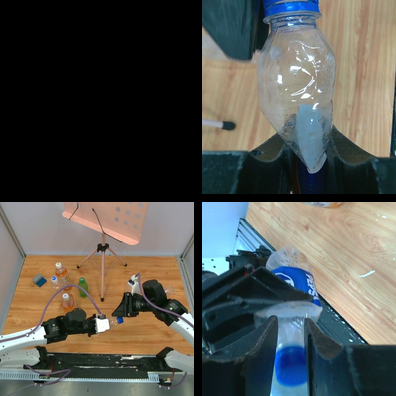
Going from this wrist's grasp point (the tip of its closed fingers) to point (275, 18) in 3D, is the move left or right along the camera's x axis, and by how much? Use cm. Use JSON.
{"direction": "left", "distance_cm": 2.1}

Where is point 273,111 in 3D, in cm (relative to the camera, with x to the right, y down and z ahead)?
(-1.2, 0.7, 8.6)

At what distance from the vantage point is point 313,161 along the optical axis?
8.1cm

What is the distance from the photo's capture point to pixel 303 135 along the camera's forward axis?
3.16 inches

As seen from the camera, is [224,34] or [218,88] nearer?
[224,34]

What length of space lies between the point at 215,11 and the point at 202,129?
413 millimetres

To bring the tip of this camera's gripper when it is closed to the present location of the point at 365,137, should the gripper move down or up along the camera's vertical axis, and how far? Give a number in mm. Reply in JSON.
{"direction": "down", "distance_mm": 52}

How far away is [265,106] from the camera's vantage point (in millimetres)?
88

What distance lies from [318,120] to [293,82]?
21 millimetres

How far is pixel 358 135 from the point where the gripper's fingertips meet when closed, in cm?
18.4

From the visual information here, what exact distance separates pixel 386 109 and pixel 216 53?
0.385 metres

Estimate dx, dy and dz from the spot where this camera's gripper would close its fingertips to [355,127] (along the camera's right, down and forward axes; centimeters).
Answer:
(9.1, 3.5, 15.5)

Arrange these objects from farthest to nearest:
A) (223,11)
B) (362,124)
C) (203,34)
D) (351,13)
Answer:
(203,34) → (351,13) → (362,124) → (223,11)

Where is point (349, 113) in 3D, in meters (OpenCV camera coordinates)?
(0.092, 0.031, 0.314)

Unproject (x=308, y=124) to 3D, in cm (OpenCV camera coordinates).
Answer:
(0.4, 1.2, 8.0)

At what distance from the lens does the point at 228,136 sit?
396 mm

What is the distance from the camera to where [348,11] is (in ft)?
1.212

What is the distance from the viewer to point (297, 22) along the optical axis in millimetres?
86

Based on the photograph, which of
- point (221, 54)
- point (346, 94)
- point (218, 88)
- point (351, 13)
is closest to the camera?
point (346, 94)

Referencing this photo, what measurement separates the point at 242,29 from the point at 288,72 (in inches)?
1.14

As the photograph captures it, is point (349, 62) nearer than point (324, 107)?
No

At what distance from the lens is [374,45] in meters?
0.329

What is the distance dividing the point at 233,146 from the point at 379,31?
0.385 metres

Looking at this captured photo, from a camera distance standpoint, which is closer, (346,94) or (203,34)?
(346,94)

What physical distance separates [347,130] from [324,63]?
0.813 feet

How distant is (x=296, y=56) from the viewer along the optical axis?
0.267 ft

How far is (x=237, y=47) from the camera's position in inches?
3.37
